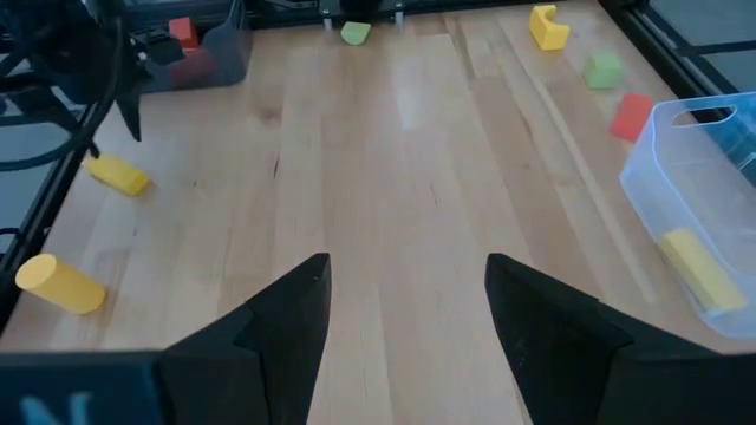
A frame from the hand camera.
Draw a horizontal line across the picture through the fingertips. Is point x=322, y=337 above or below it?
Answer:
Below
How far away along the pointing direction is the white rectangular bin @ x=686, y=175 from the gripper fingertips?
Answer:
0.288 meters
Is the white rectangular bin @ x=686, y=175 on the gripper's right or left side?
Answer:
Right
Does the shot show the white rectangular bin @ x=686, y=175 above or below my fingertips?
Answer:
Above
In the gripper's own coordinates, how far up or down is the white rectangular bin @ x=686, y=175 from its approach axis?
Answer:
Down 0.047 meters
